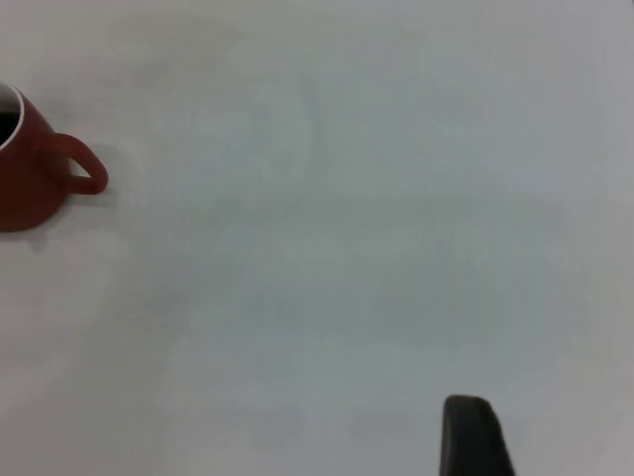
The depth of the point at 11,53 exceeds that of the point at 8,205 by 5.0in.
The depth of the point at 269,45 exceeds that of the point at 432,331 by 5.5in.
The depth of the point at 205,57 exceeds that of the point at 118,252 by 3.8in.
The cup near 16,183 has a depth from the camera of 19.5in.
A string stretched from the point at 11,53 to the cup near 16,183 would measure 7.8in.
The distance from the camera to the point at 197,220 is 21.5in.
